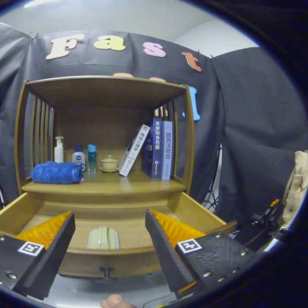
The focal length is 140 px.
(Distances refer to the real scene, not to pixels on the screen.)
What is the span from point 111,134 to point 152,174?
0.321 meters

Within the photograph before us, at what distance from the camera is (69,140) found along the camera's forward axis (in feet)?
1.963

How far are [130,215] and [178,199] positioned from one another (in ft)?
0.558

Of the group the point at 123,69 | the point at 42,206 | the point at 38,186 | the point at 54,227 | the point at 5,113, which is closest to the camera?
the point at 54,227

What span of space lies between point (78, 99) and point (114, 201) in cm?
49.5

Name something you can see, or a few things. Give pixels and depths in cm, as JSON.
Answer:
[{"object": "white book", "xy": [134, 149], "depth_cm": 55.9}, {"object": "saucer", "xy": [109, 164], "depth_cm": 58.2}, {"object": "rolled blue towel", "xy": [57, 172], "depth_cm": 34.5}, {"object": "pulled-out light wooden drawer", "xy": [5, 216], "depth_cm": 14.2}, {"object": "slatted bamboo-coloured cabinet", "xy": [104, 85], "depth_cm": 39.6}, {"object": "white pump bottle", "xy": [59, 149], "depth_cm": 51.2}]

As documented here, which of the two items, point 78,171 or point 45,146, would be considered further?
point 45,146

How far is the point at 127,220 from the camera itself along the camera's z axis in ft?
1.255

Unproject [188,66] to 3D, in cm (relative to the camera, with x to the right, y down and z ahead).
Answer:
(36.5, -82.9, 93.8)

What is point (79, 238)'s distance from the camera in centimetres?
25.7

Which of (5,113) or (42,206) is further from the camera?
(5,113)

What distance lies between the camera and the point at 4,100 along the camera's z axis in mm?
376

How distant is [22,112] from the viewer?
0.250 m

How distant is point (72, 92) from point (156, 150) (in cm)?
40.8

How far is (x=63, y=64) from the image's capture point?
0.565 metres

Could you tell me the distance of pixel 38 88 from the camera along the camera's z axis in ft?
0.959

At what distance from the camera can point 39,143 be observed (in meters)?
0.412

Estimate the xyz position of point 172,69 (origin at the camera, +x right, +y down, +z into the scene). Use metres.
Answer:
(0.204, -0.713, 0.871)
